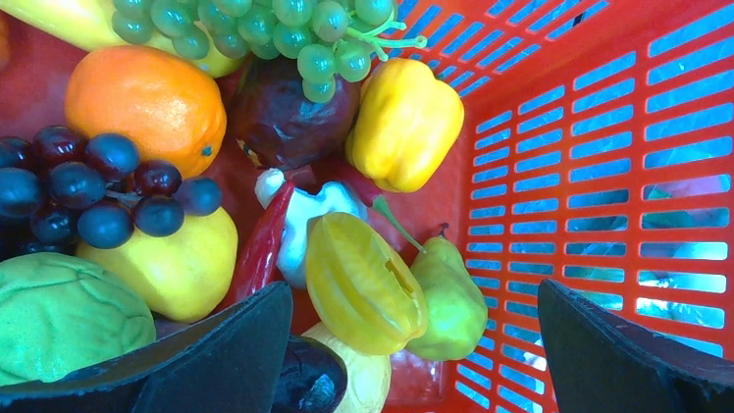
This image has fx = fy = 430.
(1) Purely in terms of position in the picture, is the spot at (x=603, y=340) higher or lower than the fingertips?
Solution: lower
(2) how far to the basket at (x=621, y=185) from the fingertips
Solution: 15.3 centimetres
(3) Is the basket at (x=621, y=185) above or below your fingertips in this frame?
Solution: above
